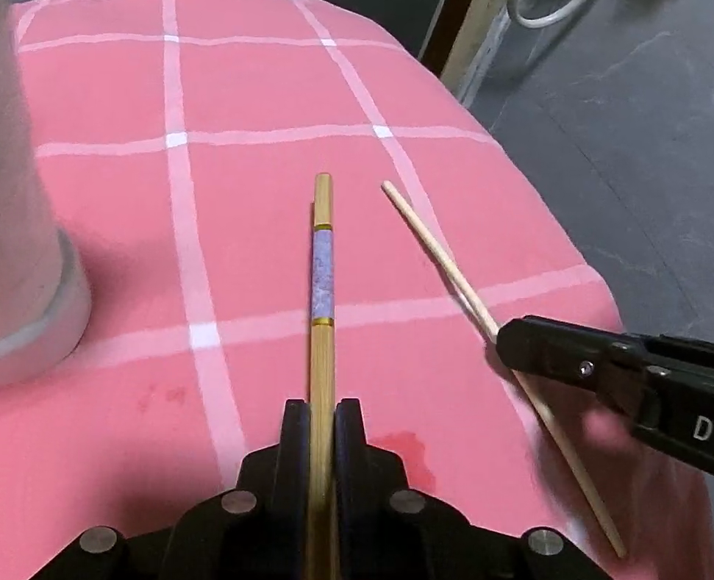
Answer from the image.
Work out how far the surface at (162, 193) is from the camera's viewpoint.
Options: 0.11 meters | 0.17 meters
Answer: 0.17 meters
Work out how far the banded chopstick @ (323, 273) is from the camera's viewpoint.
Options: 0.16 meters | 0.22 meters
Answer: 0.16 meters
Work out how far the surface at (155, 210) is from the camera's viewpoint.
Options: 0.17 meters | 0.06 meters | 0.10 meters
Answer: 0.17 meters
